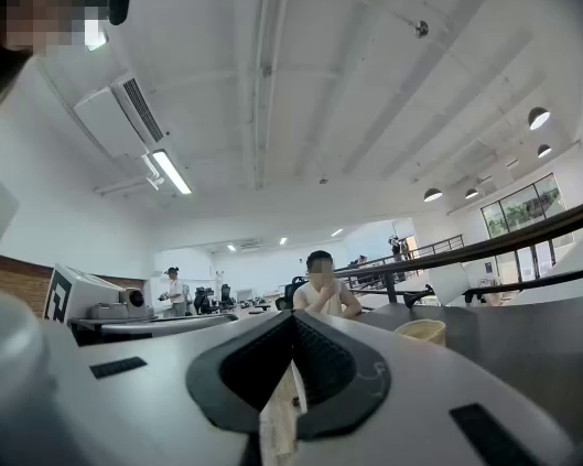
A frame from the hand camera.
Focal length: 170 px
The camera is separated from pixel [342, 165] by 404.3 centimeters.
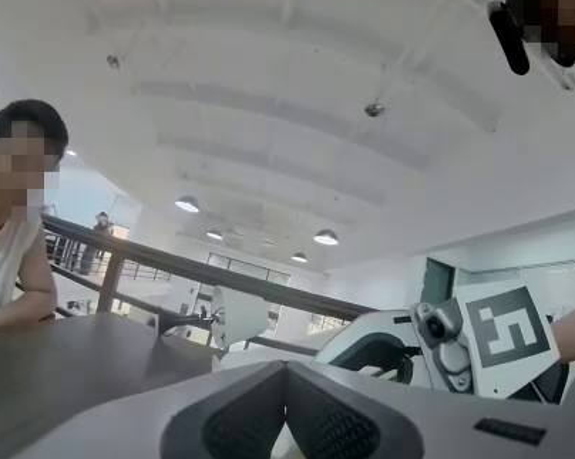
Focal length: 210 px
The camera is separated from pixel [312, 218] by 541.5 centimeters.
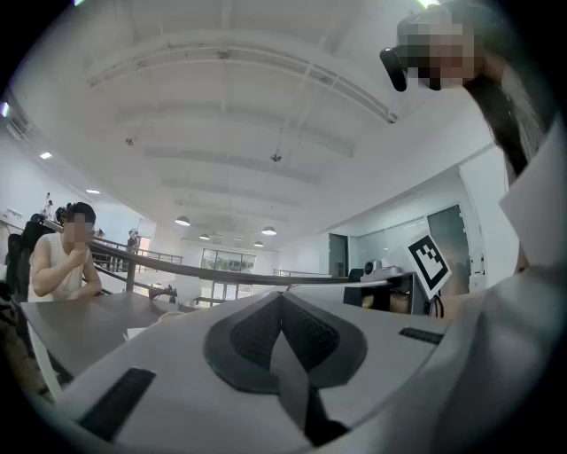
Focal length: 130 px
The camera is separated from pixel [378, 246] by 351.9 centimeters.
